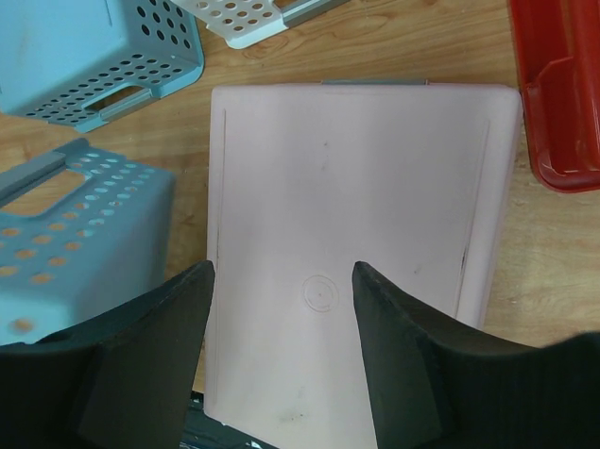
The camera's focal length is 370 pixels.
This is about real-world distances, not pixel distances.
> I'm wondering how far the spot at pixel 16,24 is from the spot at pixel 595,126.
17.6 inches
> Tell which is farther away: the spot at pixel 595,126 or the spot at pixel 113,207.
the spot at pixel 113,207
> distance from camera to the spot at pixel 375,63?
11.2 inches
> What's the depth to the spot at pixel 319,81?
12.0 inches
